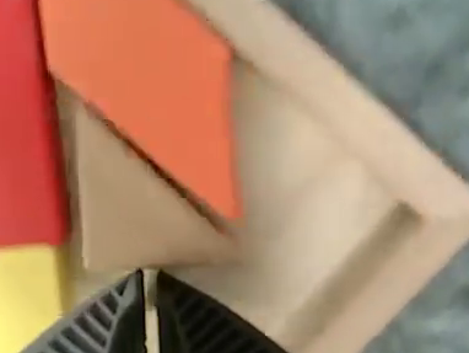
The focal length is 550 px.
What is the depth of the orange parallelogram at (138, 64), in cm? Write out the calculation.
True span: about 2.6 cm
Edges: (96, 110), (189, 10)
Apparent span = sqrt((189 - 96)^2 + (110 - 10)^2) = 137 px
Depth = focal length * true span / apparent span = 550 * 2.6 / 137 = 10.4 cm
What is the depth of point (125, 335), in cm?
10.6
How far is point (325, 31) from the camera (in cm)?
11.4
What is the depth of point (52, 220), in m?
0.112
